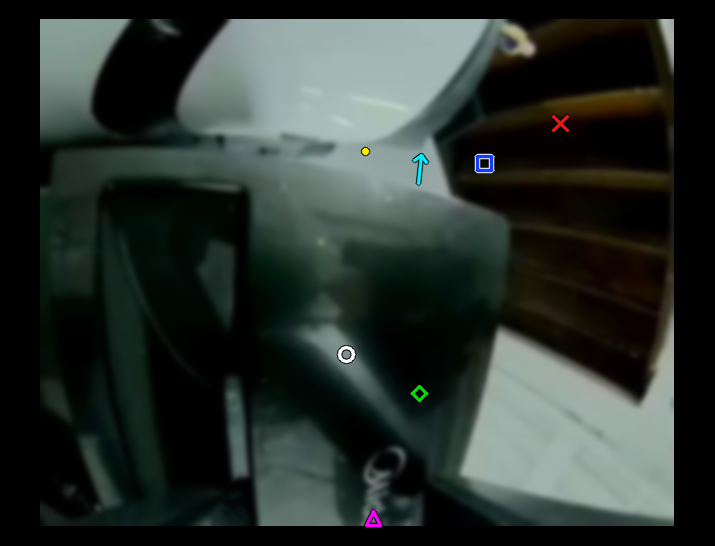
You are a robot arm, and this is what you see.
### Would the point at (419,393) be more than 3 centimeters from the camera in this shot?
Yes.

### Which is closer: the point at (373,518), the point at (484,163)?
point at (373,518)

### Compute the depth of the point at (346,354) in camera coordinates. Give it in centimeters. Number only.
5

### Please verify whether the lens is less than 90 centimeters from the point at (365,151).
No.

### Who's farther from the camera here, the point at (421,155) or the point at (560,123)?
point at (421,155)

